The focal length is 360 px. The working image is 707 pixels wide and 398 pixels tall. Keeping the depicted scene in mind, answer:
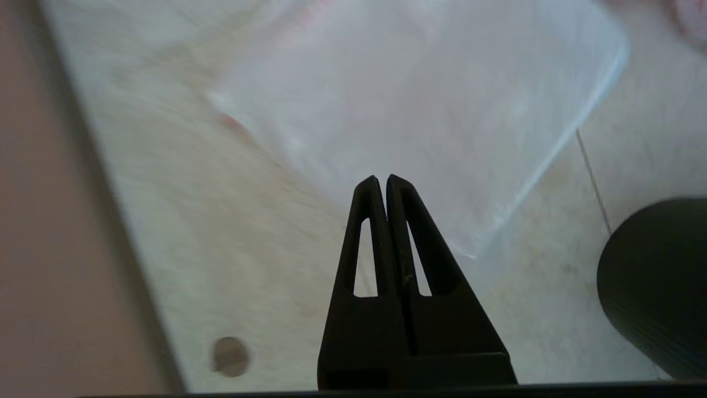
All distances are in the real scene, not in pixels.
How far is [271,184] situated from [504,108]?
1.081 ft

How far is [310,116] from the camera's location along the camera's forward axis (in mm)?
485

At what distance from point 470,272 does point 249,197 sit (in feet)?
1.060

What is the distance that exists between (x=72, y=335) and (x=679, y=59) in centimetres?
77.8

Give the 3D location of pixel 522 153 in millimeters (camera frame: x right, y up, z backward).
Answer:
(221, 66, -467)

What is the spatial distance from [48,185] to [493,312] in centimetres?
59.2

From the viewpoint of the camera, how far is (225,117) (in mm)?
498

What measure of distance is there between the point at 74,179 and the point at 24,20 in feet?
0.769

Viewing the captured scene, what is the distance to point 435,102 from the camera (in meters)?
0.465

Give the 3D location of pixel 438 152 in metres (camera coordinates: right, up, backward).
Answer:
(0.112, 0.066, -0.470)

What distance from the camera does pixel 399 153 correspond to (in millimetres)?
476

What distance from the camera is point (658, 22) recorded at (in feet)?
1.370

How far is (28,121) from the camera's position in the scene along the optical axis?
1.467ft

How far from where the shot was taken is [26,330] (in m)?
0.367

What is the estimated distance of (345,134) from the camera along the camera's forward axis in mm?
481

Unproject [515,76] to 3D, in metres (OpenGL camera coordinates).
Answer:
(0.207, 0.164, -0.457)

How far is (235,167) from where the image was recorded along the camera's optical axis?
511mm

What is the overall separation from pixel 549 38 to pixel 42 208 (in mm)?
652
